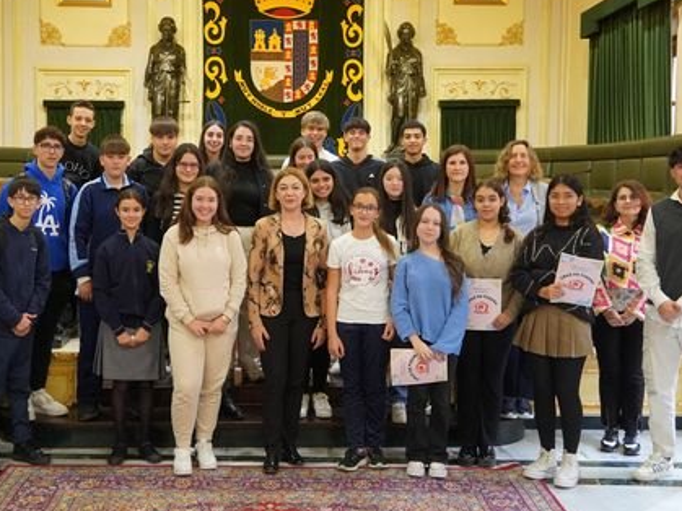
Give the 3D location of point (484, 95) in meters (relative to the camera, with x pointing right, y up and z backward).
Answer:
(1.67, 1.88, -9.23)

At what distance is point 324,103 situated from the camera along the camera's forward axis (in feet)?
29.7

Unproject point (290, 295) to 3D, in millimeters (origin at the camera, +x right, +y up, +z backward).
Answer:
(-243, -190, -3687)

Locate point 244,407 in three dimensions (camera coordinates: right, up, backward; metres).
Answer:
(-0.55, -0.87, -4.42)

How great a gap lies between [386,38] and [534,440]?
580 cm

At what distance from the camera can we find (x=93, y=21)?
28.4ft

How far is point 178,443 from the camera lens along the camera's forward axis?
12.3 ft

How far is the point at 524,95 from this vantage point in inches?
364

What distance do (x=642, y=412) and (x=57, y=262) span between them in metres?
3.43

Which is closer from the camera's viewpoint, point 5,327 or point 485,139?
point 5,327

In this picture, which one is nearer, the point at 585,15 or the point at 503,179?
the point at 503,179

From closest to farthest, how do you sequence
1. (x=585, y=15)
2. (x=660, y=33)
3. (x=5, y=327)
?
(x=5, y=327) < (x=660, y=33) < (x=585, y=15)

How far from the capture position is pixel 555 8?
30.0 feet

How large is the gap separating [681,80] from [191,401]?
4.76 m

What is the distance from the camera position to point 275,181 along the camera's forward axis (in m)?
3.68

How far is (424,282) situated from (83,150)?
2238mm

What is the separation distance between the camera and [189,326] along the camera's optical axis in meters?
3.61

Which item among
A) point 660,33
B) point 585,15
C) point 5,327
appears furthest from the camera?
point 585,15

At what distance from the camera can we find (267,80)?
8932 mm

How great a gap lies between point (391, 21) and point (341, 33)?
1.97 ft

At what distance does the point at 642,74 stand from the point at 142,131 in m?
5.30

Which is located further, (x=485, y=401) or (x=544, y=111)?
(x=544, y=111)

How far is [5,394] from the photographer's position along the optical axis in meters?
3.94
